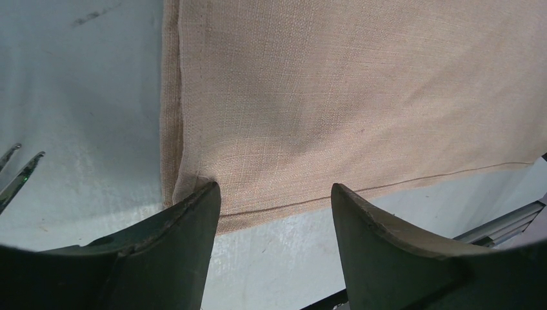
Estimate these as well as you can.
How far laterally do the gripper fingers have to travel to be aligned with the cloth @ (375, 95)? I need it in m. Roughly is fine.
right: 0.06
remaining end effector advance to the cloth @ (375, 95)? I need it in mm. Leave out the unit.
58
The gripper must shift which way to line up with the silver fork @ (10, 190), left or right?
left
